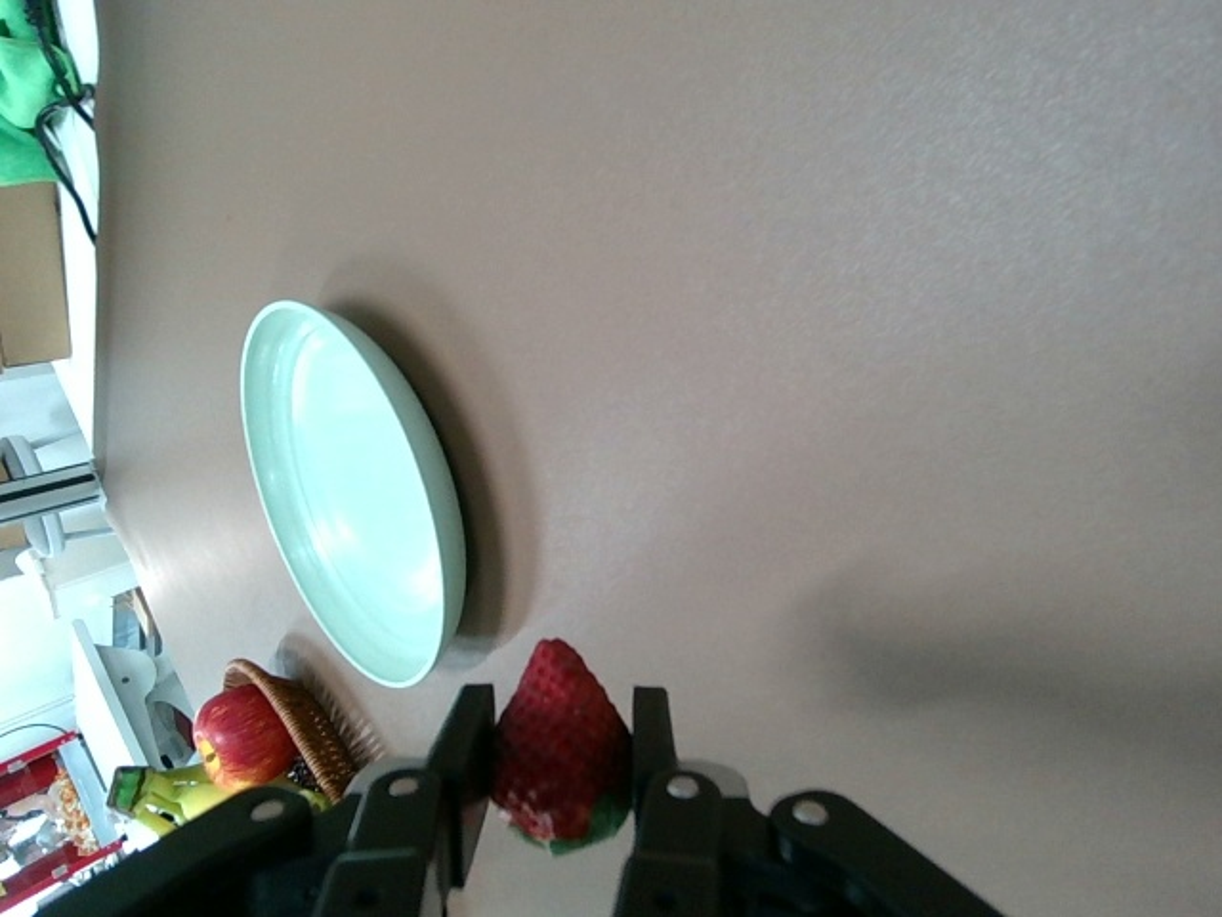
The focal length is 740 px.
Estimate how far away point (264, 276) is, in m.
0.423
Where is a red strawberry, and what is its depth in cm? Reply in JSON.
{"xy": [562, 778], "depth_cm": 14.0}
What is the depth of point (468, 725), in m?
0.140
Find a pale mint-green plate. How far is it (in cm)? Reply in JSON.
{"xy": [354, 482], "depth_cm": 38.2}
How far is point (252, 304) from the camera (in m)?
0.445
